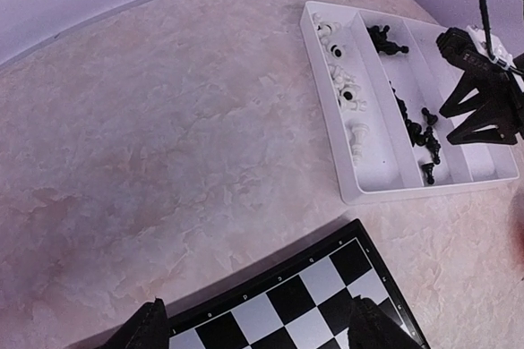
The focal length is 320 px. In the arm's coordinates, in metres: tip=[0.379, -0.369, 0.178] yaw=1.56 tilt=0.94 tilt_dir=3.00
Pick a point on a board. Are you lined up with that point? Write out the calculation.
Board: pixel (281, 323)
Spot straight below the gripper: (224, 312)
Gap right in the image ≈ 0.045 m
Gap up in the image ≈ -0.010 m
Image right, in the arm's axes = (cos(yaw), sin(yaw)) = (cos(1.56), sin(1.56)) = (0.011, 1.000)
Image up, in the arm's axes = (-sin(yaw), cos(yaw)) = (-1.000, 0.011)
Move = gap right × image right + gap up × image up = 0.045 × (0.011, 1.000) + (-0.010) × (-1.000, 0.011) = (0.010, 0.045) m
Target = tip + move = (0.379, -0.369) + (0.010, 0.045) = (0.389, -0.324) m
Distance to move = √(0.010² + 0.045²) = 0.046 m
Lined up (within 0.02 m)? 0.046 ≥ 0.02, so no
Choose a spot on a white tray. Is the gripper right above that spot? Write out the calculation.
White tray: pixel (389, 174)
Spot straight below the gripper: (224, 312)
Gap right in the image ≈ 0.175 m
Gap up in the image ≈ 0.133 m
Image right, in the arm's axes = (cos(yaw), sin(yaw)) = (cos(1.56), sin(1.56)) = (0.011, 1.000)
Image up, in the arm's axes = (-sin(yaw), cos(yaw)) = (-1.000, 0.011)
Move = gap right × image right + gap up × image up = 0.175 × (0.011, 1.000) + 0.133 × (-1.000, 0.011) = (-0.131, 0.176) m
Target = tip + move = (0.379, -0.369) + (-0.131, 0.176) = (0.248, -0.193) m
Distance to move = √((-0.131)² + 0.176²) = 0.219 m
Lined up (within 0.02 m)? 0.219 ≥ 0.02, so no
